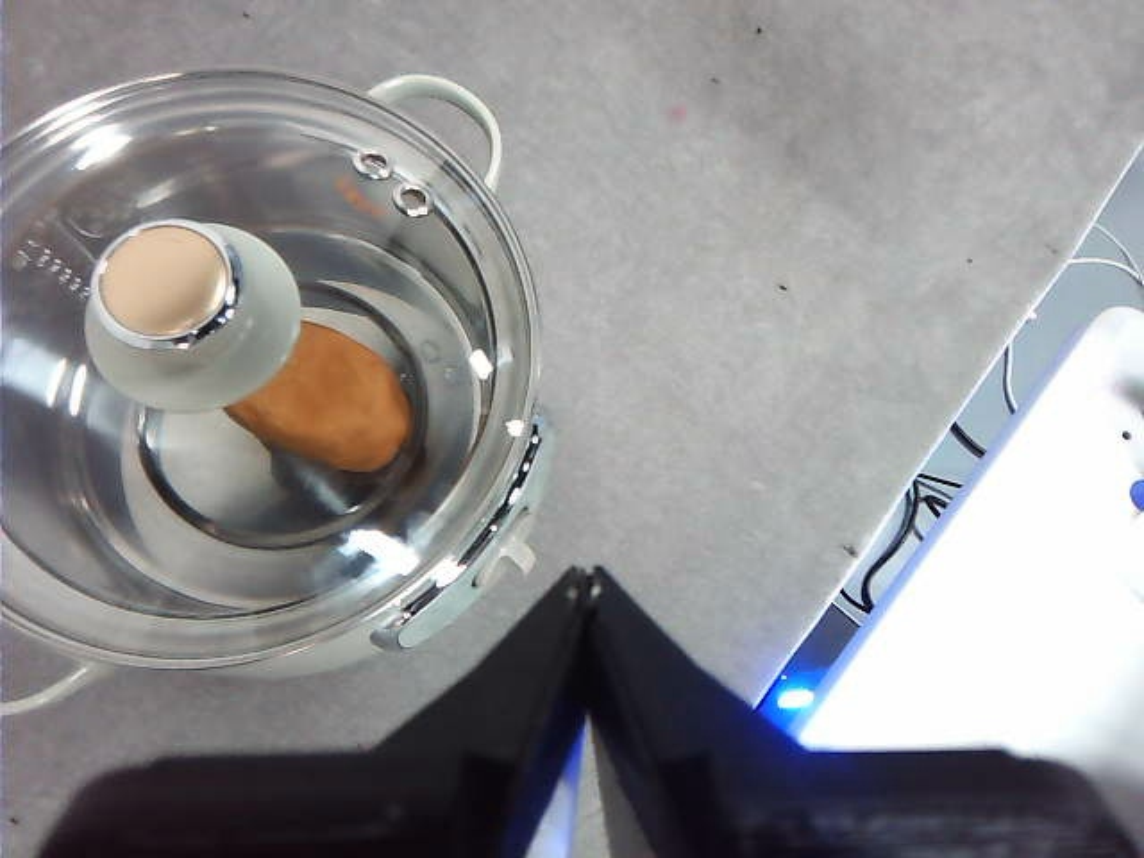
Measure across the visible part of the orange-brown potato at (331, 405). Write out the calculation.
Actual size ≈ 5.5 cm
Opposite edges: (295, 453), (372, 352)
Size in pixels = √((372 − 295)² + (453 − 352)²) = 127 px
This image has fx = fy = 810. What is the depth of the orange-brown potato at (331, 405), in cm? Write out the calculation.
Depth = focal length × actual size / size in pixels = 810 × 5.5 / 127 = 35.1 cm
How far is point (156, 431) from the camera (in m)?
0.404
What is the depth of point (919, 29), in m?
0.570
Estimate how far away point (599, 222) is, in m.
0.504
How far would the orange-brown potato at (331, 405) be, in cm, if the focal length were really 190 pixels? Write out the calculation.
Depth = focal length × actual size / size in pixels = 190 × 5.5 / 127 = 8.2 cm
